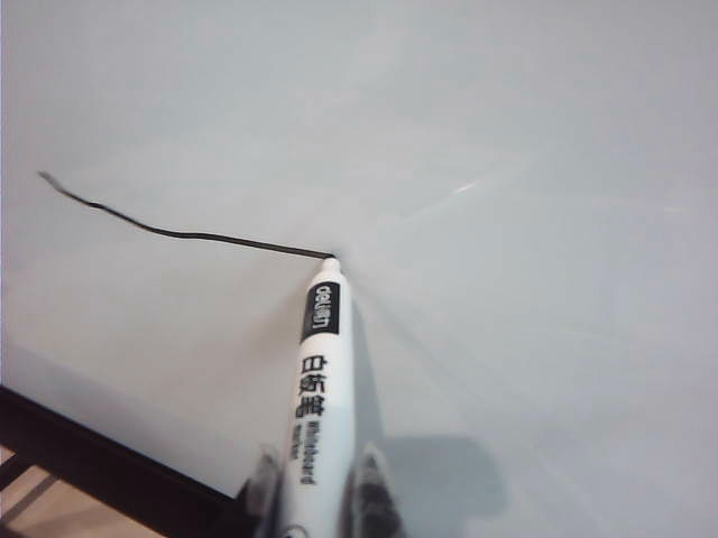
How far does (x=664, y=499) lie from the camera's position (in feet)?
0.563

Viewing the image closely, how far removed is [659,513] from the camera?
175 mm

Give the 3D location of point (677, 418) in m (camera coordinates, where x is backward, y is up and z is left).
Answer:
(-0.157, -0.046, -0.096)

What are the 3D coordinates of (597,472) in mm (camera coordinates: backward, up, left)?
(-177, -71, -80)

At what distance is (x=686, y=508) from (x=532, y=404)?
2.38 inches

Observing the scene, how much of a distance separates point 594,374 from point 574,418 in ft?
0.064

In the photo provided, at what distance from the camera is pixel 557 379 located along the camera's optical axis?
16.7cm

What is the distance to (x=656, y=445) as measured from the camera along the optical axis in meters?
0.164

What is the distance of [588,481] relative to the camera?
180mm

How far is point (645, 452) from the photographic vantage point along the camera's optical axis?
16.7cm

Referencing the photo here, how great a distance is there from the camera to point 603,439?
0.171 metres

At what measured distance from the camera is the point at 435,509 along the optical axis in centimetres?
20.8

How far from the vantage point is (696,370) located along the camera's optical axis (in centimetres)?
14.8

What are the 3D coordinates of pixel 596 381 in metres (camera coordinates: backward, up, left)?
(-0.162, -0.036, -0.073)
